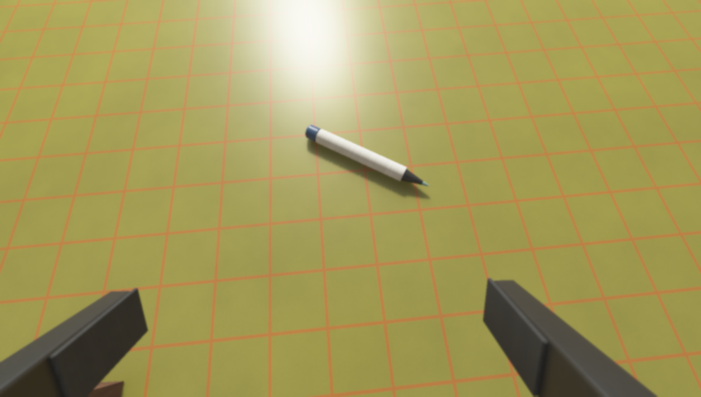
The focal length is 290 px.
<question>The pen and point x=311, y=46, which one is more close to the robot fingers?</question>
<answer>pen</answer>
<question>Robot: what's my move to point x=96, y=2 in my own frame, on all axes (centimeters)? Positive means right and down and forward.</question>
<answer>[-20.7, -14.4, 22.2]</answer>
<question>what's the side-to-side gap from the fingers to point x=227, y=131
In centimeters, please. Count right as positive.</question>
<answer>-7.4</answer>
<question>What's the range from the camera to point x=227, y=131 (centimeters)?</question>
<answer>20.4</answer>
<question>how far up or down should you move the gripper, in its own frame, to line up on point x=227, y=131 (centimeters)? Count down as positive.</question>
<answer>-4.0</answer>
